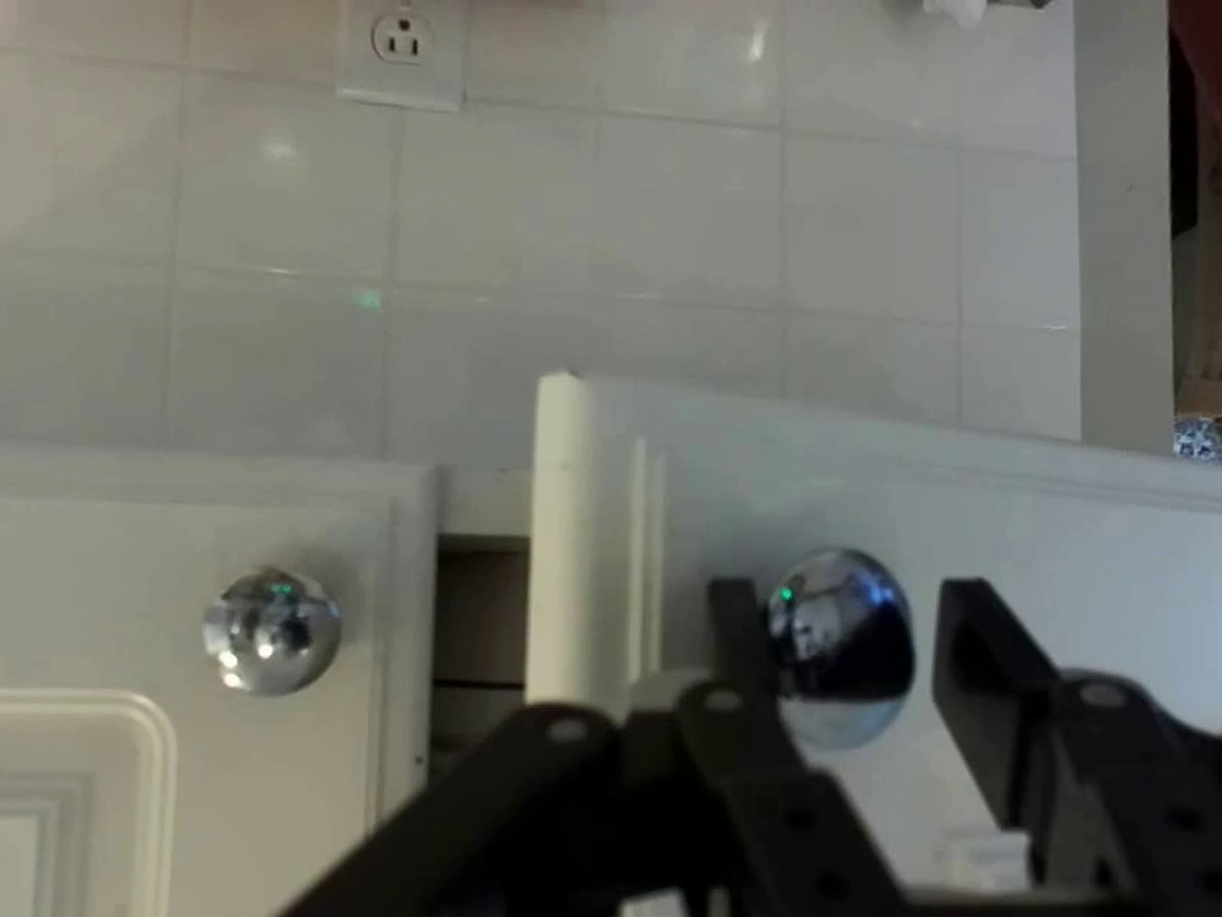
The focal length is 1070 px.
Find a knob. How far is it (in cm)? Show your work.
Location: (275, 623)
Edges: (216, 660), (334, 602)
Span in the image = sqrt((334 - 216)^2 + (660 - 602)^2) = 131 px
Real span ≈ 3.1 cm
Distance = focal length * real span / span in the image = 1070 * 3.1 / 131 = 25.3 cm
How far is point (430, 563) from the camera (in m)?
0.28
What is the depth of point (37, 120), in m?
0.50
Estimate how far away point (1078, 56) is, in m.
0.66
